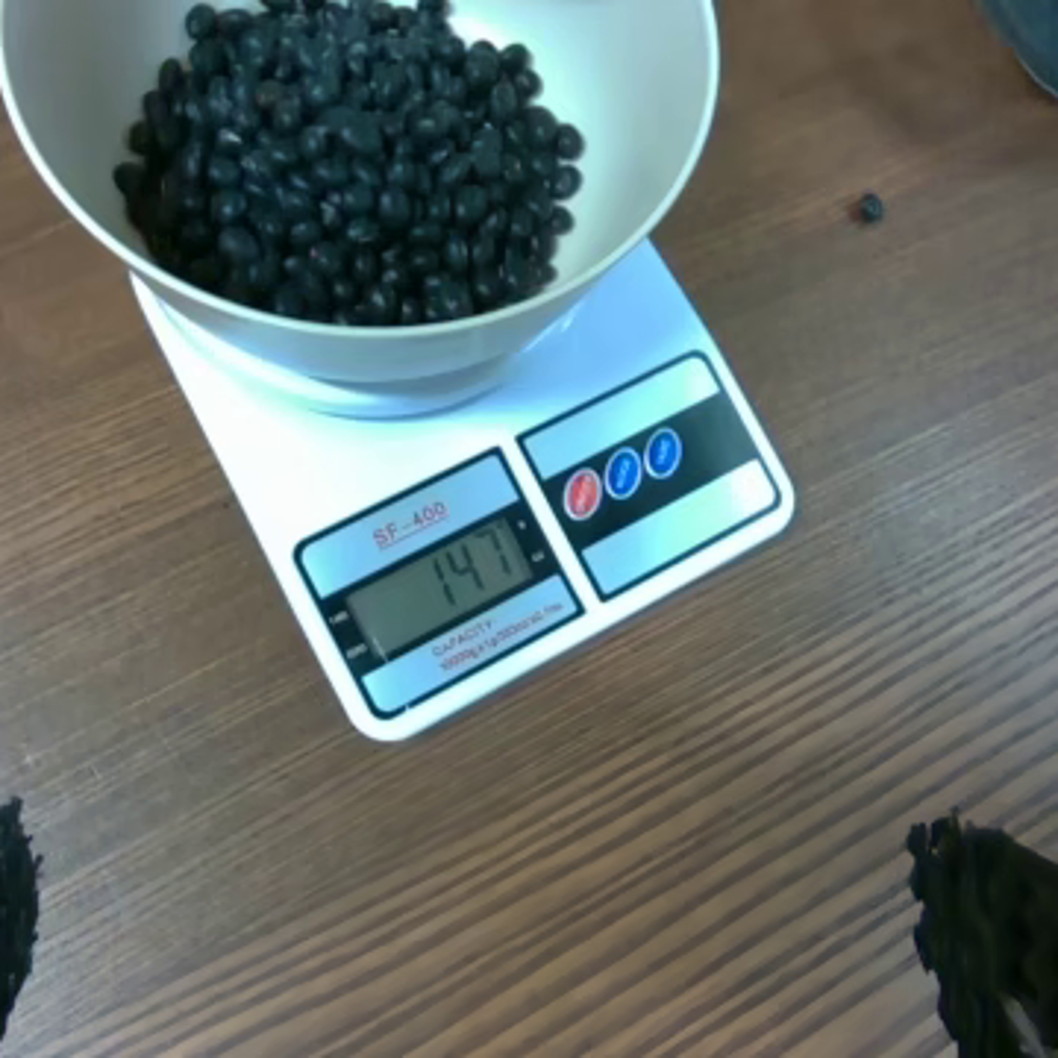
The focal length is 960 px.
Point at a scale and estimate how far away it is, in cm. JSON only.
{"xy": [486, 504], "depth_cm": 27.9}
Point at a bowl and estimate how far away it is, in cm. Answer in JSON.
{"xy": [624, 48], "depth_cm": 26.5}
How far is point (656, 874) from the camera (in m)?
0.278
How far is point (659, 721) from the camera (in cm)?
29.0
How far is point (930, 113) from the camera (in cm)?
36.3
